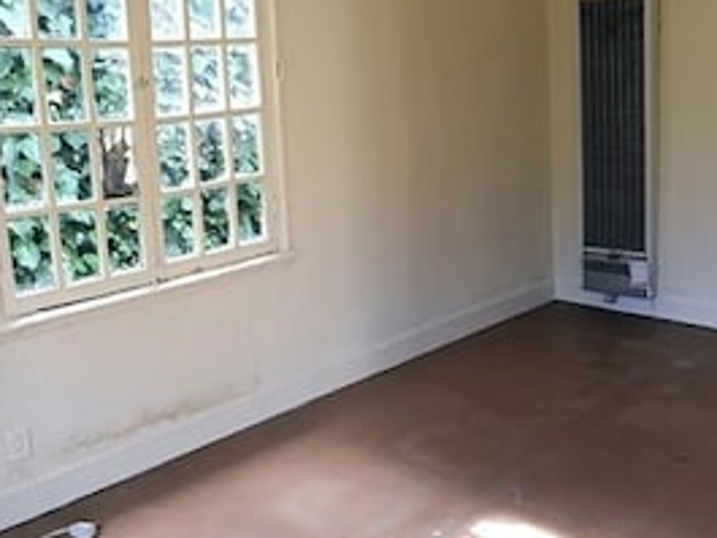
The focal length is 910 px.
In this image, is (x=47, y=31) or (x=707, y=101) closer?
(x=47, y=31)

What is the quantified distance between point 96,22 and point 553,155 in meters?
2.71

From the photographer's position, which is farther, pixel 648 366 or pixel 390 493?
pixel 648 366

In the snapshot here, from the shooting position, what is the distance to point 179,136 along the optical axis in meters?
3.22

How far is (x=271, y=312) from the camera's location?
3.61 meters

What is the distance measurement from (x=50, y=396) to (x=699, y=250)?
3080 mm

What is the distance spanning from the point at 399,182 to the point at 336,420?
110 cm

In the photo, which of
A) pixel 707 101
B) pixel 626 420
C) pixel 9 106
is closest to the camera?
pixel 9 106

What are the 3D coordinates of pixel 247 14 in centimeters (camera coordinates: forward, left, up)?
(338, 41, 95)

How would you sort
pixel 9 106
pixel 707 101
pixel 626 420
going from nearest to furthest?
pixel 9 106 < pixel 626 420 < pixel 707 101

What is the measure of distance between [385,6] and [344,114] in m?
0.52

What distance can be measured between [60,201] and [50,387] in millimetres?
592

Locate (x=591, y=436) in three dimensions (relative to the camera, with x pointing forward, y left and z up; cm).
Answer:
(336, -86, -61)

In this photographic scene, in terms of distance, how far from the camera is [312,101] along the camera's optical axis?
3628mm

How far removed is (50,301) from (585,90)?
9.54ft

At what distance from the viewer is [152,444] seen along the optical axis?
129 inches

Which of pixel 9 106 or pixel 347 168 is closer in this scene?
pixel 9 106

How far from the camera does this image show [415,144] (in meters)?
4.11

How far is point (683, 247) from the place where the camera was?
4494 mm

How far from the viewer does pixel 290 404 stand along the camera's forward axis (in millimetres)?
3738

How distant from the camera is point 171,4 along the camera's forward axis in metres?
3.13

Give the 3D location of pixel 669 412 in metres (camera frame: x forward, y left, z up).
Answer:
(3.53, -1.21, -0.55)

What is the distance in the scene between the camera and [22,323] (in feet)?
9.39
